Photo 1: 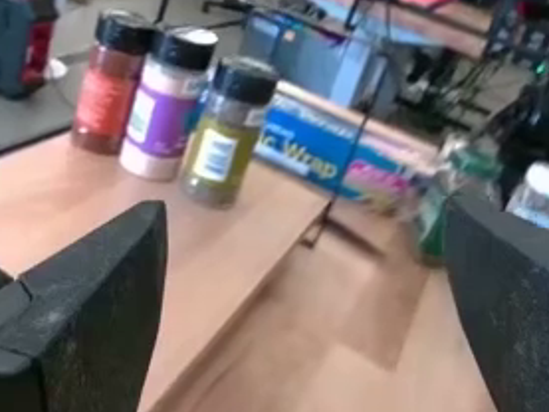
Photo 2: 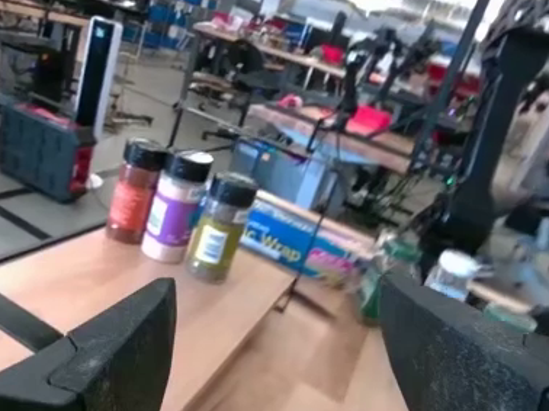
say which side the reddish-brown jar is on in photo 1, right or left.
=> left
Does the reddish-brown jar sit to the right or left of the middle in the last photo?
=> left
